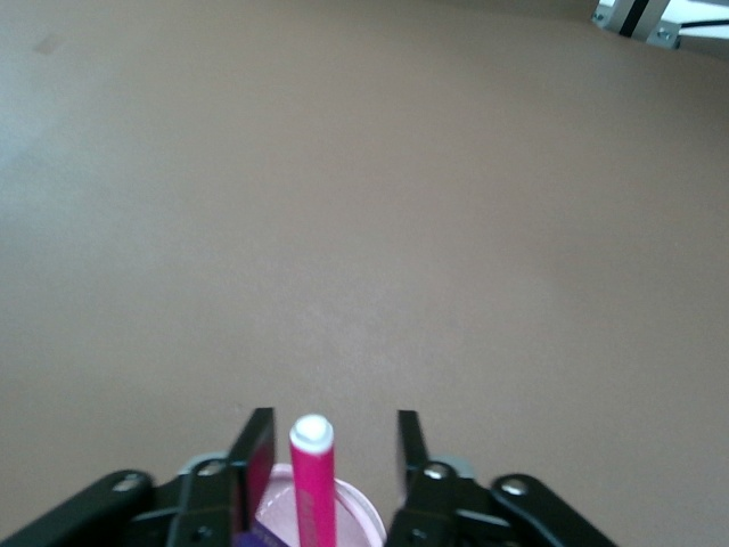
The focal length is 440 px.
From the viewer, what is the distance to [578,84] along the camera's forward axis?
385 millimetres

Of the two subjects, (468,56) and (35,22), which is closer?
(468,56)

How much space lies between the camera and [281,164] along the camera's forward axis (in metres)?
0.371

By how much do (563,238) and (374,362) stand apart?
16.5 centimetres

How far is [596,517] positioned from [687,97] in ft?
1.127

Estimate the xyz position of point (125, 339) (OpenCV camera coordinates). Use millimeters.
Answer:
(-172, 45, 312)

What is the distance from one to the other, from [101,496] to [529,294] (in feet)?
0.882

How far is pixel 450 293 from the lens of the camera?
0.309 meters

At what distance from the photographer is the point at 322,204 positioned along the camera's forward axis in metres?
0.350

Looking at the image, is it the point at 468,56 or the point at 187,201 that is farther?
the point at 468,56

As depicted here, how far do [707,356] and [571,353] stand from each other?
0.277ft

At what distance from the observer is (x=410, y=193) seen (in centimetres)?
34.8

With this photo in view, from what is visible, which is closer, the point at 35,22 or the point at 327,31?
the point at 327,31

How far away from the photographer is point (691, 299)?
0.964 ft

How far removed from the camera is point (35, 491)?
272 millimetres

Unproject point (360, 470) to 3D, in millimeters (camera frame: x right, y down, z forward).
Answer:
(-4, 117, 263)

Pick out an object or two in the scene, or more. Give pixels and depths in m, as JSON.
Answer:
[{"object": "magenta pen", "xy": [313, 486], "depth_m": 0.158}]

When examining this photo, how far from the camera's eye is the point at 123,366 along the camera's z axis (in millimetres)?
303
